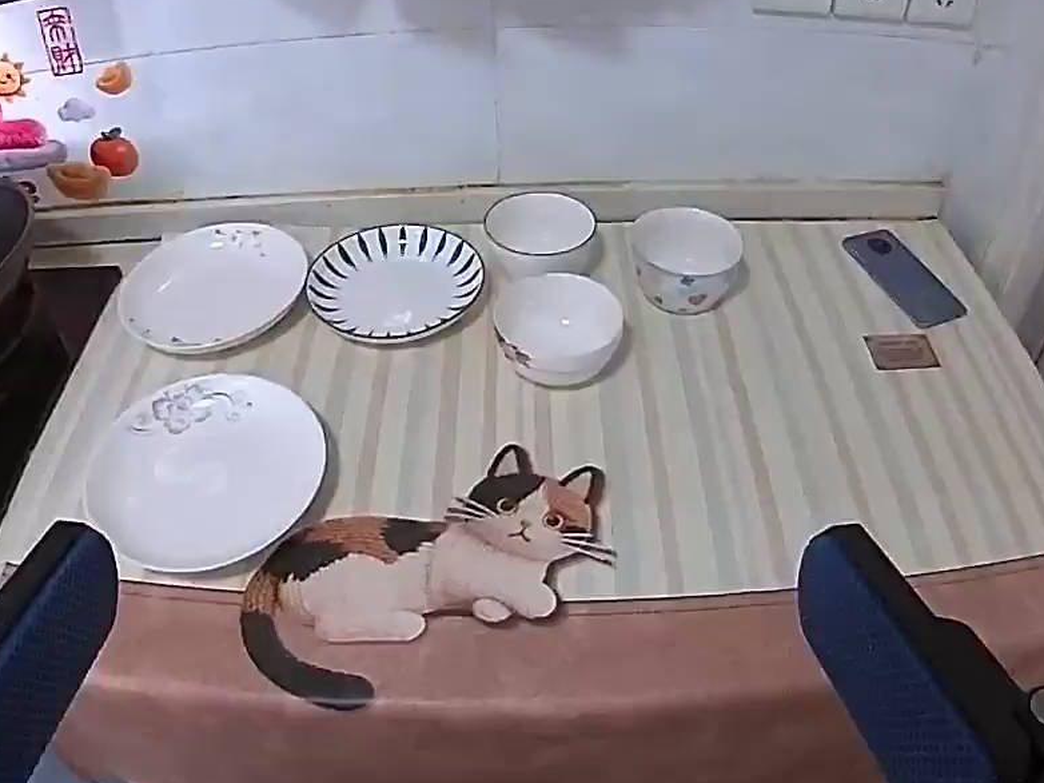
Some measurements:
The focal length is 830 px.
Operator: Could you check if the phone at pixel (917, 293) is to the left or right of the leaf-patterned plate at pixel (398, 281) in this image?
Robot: right
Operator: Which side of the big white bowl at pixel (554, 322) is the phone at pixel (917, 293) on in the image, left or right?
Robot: right
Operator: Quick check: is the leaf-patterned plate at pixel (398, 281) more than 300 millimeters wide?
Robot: no
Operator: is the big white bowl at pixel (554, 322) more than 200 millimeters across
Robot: no
